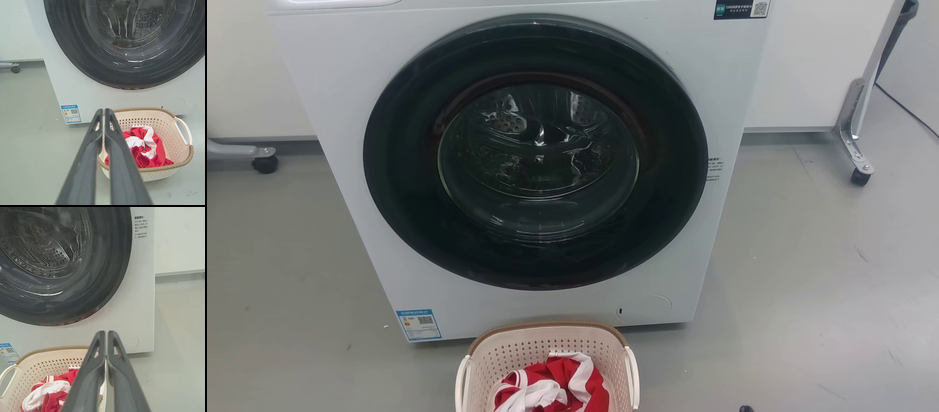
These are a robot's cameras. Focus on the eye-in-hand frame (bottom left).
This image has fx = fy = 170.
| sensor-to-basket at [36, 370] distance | 578 millimetres. |
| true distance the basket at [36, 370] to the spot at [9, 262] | 350 millimetres. |
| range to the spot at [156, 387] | 530 millimetres. |
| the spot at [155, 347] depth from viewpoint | 690 millimetres. |
